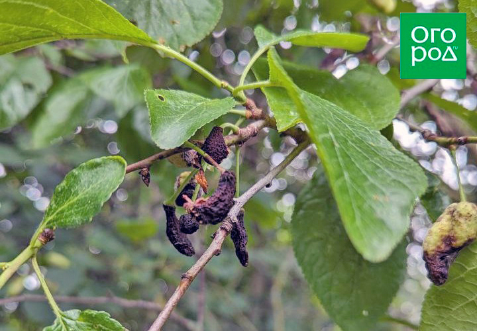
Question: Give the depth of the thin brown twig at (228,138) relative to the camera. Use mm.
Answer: About 266 millimeters.

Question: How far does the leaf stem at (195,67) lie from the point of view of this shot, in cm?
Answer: About 27.8 centimeters.

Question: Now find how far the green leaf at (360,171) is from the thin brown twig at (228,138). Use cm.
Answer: About 6.1 centimeters.

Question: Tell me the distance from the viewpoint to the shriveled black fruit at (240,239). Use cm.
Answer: About 24.9 centimeters.

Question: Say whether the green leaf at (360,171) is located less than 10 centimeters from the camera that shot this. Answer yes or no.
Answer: No.

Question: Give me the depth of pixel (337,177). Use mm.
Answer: About 213 millimeters.

